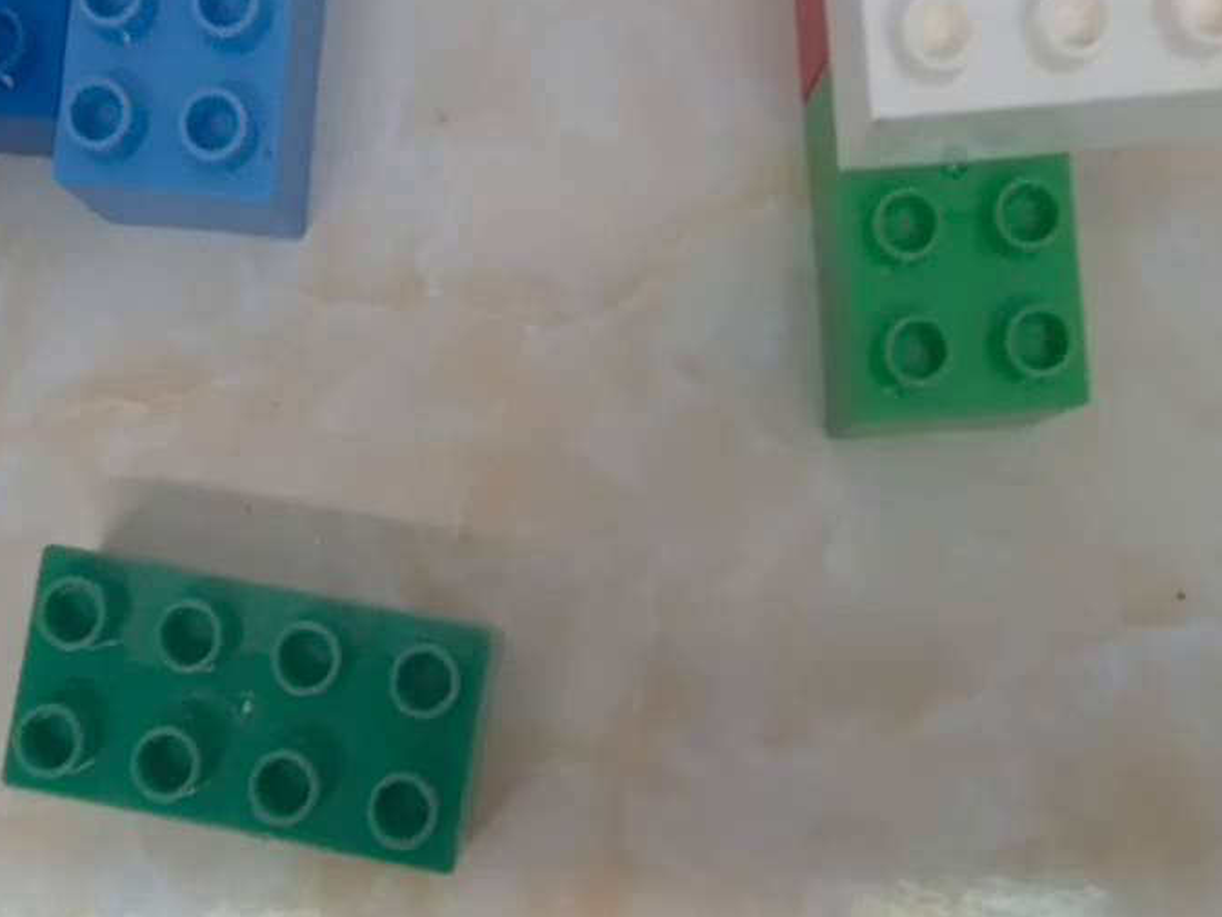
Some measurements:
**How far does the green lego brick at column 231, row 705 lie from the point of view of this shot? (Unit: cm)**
I'd estimate 17.0 centimetres.

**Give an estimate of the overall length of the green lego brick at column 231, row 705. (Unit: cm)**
6.4 centimetres or so.

